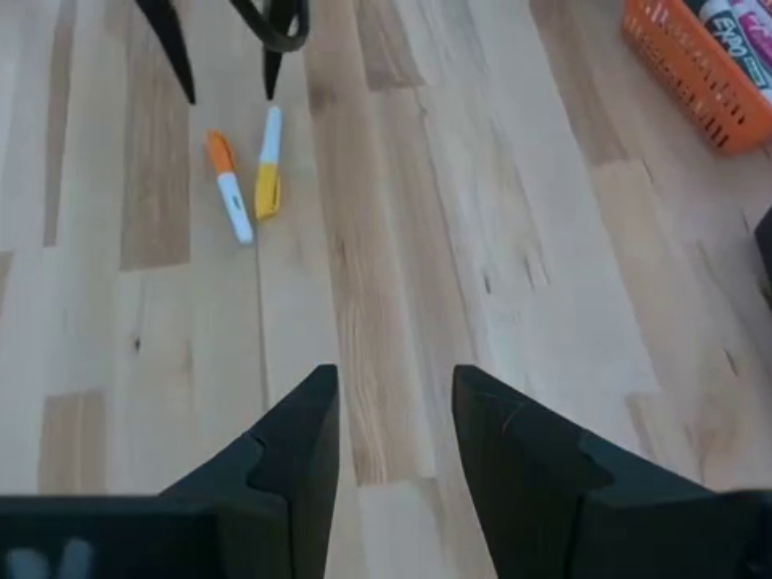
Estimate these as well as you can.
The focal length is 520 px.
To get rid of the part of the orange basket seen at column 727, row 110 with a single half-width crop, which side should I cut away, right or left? right
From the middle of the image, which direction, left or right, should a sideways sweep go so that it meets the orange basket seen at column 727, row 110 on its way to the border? right
